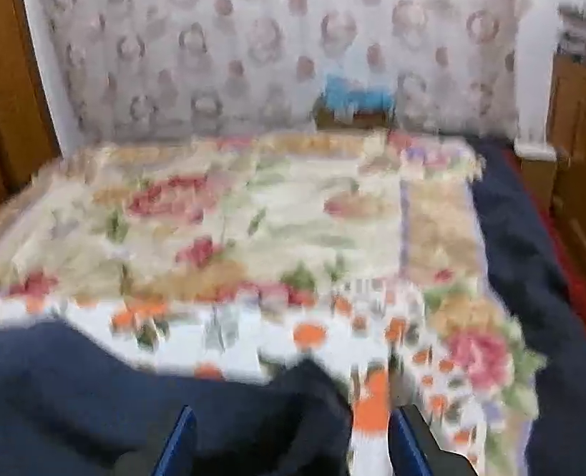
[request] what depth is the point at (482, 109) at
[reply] 1.812 meters
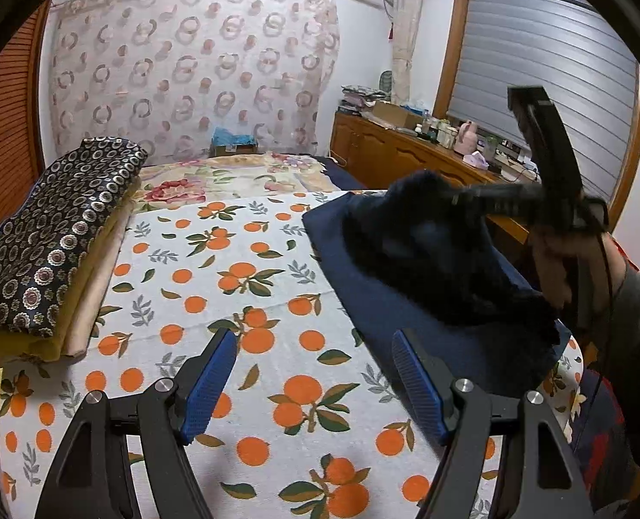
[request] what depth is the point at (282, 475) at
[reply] 0.118 meters
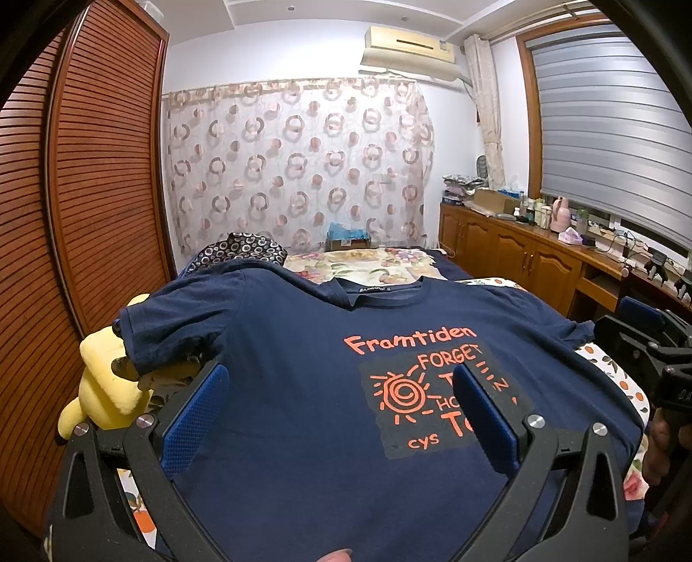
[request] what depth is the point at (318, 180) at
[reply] 1.993 meters
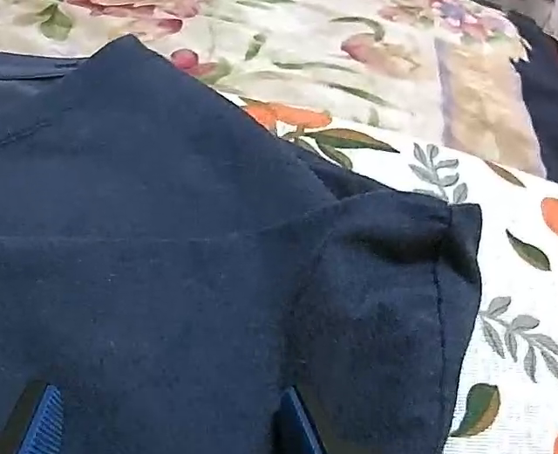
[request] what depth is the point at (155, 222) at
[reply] 0.148 meters
